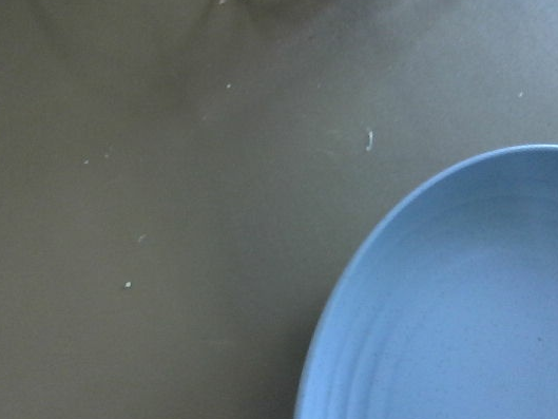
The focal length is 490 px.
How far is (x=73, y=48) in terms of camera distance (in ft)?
0.68

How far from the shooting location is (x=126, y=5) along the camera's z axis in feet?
0.70

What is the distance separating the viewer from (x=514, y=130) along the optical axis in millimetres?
243

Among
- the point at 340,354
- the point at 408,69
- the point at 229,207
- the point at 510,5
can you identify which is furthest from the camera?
the point at 510,5

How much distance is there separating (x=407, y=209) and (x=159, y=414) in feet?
0.40

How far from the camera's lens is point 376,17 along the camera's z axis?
0.24 metres

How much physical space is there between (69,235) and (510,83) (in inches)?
8.57

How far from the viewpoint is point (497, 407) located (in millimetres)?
204

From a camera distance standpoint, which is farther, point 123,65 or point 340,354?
point 123,65

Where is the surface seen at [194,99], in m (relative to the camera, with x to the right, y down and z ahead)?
(-0.037, -0.048, 0.212)

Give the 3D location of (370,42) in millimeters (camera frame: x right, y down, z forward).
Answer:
(44, -80, 236)

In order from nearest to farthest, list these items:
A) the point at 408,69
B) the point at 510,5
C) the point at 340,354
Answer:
the point at 340,354
the point at 408,69
the point at 510,5

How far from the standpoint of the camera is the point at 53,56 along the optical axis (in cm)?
20.3

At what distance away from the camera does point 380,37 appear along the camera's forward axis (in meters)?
0.24

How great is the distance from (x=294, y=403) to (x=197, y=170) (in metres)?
0.10

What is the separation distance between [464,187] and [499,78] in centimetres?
8.2

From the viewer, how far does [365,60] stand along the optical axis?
0.23m

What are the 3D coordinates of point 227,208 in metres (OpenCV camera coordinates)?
(-0.022, 0.000, 0.205)

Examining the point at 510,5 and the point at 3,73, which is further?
the point at 510,5

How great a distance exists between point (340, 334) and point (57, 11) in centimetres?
17.9

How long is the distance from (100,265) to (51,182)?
3.9 centimetres

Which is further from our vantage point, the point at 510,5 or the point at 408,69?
the point at 510,5

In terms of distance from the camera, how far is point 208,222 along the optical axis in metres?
0.20
